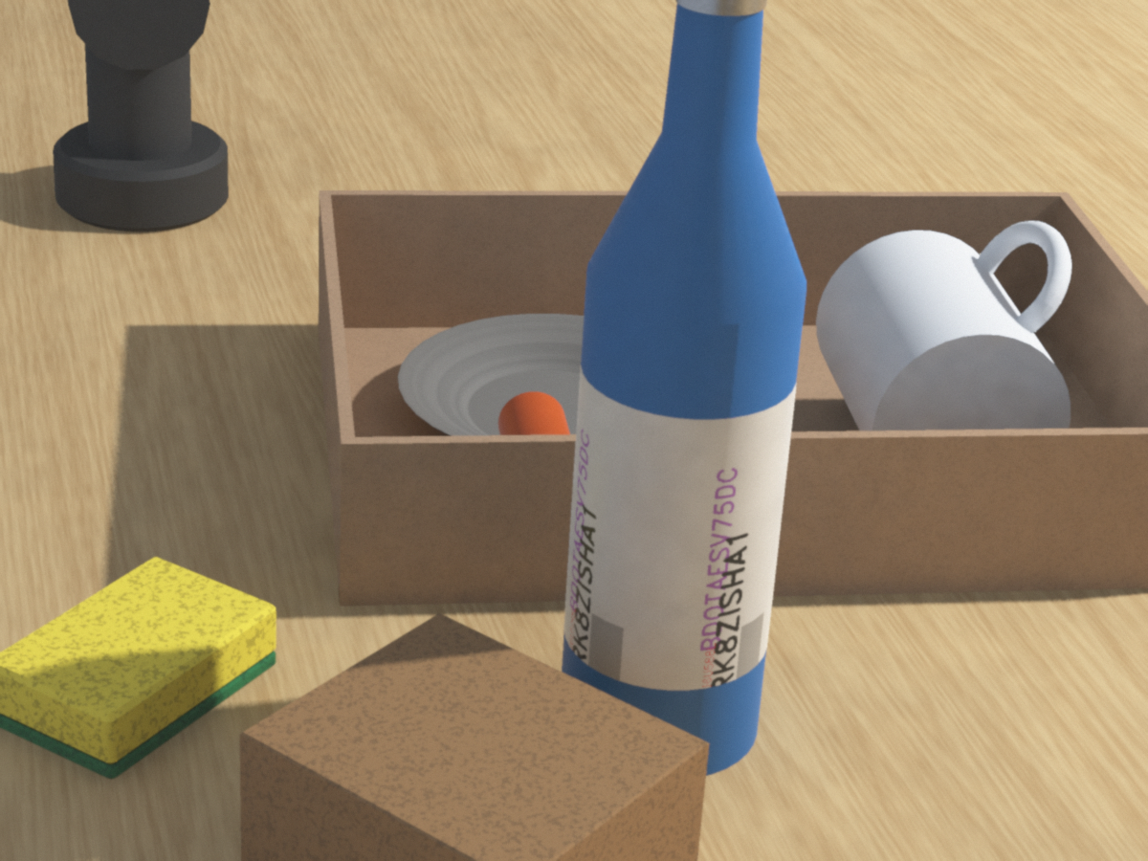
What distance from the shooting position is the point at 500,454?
93.7cm

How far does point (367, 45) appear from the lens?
1574mm

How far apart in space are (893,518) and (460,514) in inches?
7.06

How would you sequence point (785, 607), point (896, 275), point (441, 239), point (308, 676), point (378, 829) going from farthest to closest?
1. point (441, 239)
2. point (896, 275)
3. point (785, 607)
4. point (308, 676)
5. point (378, 829)

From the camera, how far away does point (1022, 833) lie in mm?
852

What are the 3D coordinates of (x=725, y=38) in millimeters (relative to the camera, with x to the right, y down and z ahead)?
(49, -126, 759)

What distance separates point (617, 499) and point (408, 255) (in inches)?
14.86

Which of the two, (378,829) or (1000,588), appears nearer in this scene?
(378,829)

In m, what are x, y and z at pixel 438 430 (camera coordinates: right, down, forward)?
(-0.063, 0.000, 1.092)

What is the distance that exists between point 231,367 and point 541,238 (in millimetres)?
166

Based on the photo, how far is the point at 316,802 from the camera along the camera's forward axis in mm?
754

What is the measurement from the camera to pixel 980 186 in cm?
141.0

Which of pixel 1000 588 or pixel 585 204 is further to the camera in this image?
pixel 585 204

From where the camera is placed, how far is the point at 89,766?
0.852 metres

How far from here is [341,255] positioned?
45.84 inches

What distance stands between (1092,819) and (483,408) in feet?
1.211

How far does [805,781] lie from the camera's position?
0.872m
